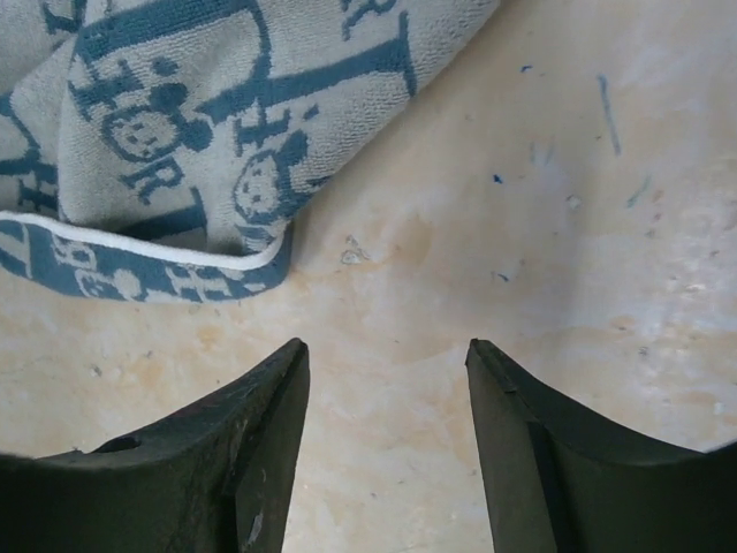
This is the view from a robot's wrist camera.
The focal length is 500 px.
**Question:** Can you tell me the distance from the gripper's fingers to the towel seen at x=137, y=126?
A: 24.4 cm
B: 12.8 cm
C: 89.1 cm
D: 46.6 cm
**Answer:** B

